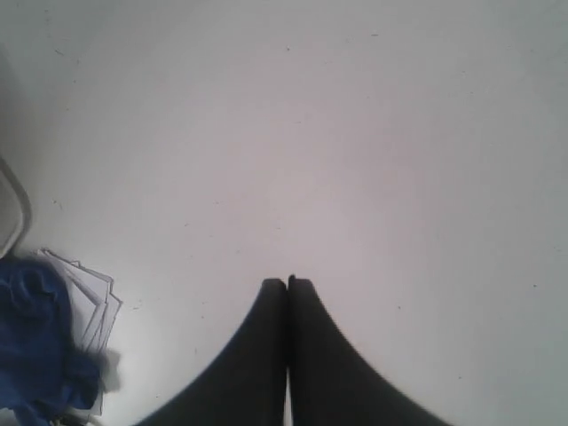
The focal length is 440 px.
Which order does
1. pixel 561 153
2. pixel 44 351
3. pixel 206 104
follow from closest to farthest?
pixel 561 153 → pixel 206 104 → pixel 44 351

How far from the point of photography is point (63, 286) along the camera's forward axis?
19.66 inches

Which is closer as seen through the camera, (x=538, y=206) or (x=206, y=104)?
(x=538, y=206)

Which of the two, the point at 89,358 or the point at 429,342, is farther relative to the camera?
the point at 89,358

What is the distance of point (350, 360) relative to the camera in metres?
0.078

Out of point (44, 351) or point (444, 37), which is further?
point (44, 351)

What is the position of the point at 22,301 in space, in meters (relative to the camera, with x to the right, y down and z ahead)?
(-0.291, 0.121, 0.494)

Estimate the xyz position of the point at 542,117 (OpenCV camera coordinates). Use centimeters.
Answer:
(17.7, -5.2, 30.0)

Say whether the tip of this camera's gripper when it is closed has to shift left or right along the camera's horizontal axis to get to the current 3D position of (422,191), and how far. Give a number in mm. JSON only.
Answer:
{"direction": "right", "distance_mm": 106}

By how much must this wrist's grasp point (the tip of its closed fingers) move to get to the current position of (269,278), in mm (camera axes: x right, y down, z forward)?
(-14, 45, 276)

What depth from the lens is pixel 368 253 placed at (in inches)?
14.04

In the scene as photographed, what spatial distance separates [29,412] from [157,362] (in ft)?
0.517

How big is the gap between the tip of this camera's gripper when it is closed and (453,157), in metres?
0.248

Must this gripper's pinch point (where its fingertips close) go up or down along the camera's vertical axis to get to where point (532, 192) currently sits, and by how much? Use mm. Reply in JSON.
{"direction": "up", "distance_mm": 33}

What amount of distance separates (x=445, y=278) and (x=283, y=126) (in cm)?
17.9

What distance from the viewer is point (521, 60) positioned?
0.303 meters

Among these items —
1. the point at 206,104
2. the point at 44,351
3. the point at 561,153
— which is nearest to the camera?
the point at 561,153

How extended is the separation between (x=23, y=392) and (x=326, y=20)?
471mm

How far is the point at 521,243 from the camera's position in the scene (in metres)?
0.311

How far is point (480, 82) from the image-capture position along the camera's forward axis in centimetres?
31.5

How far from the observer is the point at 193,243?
1.402 feet

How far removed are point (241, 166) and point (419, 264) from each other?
174 millimetres

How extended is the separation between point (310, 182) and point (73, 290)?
31.1 cm

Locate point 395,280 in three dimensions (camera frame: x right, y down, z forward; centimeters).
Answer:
(9.0, 7.0, 34.9)

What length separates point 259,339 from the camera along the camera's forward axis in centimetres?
8.5

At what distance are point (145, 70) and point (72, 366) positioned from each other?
33.1 cm

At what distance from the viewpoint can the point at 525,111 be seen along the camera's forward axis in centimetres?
30.4
